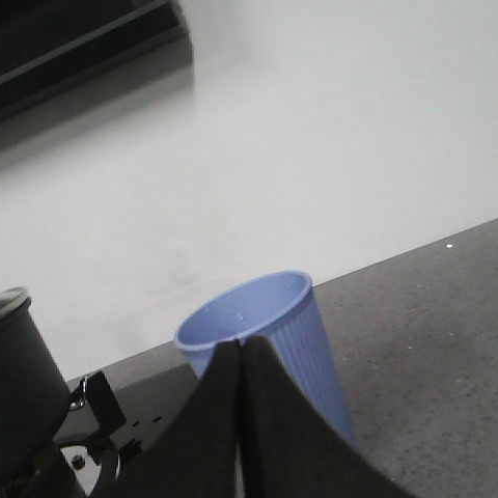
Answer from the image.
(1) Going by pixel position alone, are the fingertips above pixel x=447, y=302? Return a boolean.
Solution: False.
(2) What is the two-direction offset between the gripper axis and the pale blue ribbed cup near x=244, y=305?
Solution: Go 0.1 centimetres to the right and 8.2 centimetres down.
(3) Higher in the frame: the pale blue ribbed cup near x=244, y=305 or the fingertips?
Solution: The pale blue ribbed cup near x=244, y=305 is higher in the frame.
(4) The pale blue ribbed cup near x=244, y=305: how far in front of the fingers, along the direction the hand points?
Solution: 18.7 centimetres ahead.
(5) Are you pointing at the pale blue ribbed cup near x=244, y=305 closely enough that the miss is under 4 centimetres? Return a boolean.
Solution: False
